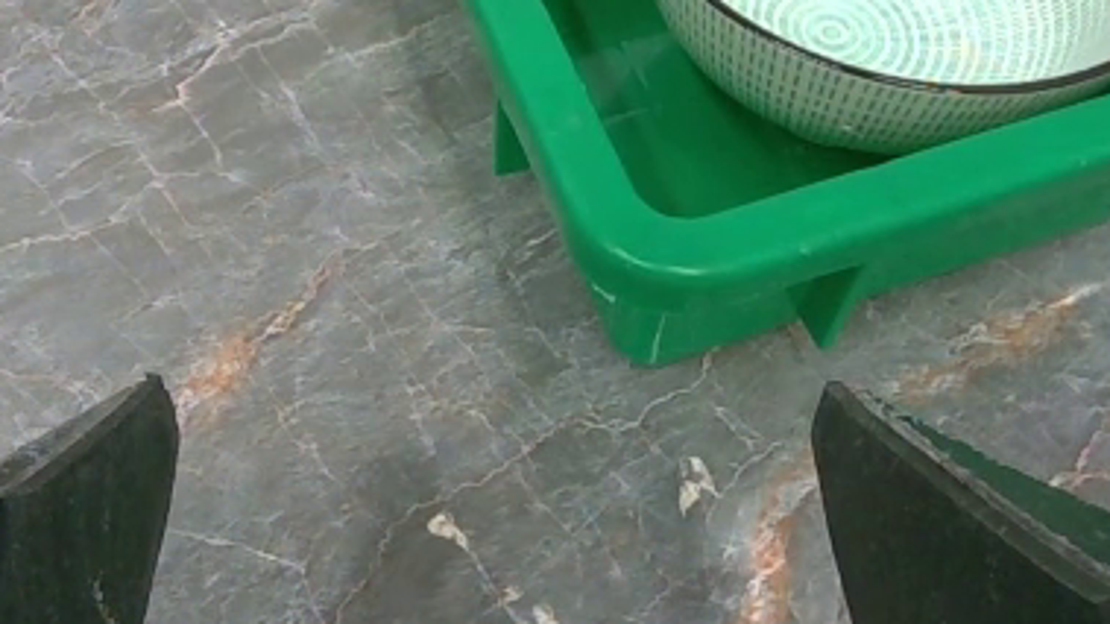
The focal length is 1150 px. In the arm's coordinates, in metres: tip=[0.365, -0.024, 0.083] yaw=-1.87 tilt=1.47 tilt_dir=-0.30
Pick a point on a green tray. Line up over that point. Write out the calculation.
Green tray: pixel (713, 229)
Where the gripper would land: (496, 591)
Offset right in the picture ≈ 0.033 m
Offset up in the picture ≈ 0.035 m
Picture right, in the arm's axes = (cos(yaw), sin(yaw)) = (cos(-1.87), sin(-1.87)) = (-0.295, -0.956)
Picture up, in the arm's axes = (-sin(yaw), cos(yaw)) = (0.956, -0.295)
Move = offset right × picture right + offset up × picture up = 0.033 × (-0.295, -0.956) + 0.035 × (0.956, -0.295) = (0.024, -0.042) m
New position = tip + move = (0.365, -0.024) + (0.024, -0.042) = (0.389, -0.066) m
Length of the move = √(0.024² + (-0.042)²) = 0.048 m
Lined up to begin with (within 0.02 m)? 0.048 ≥ 0.02, so no
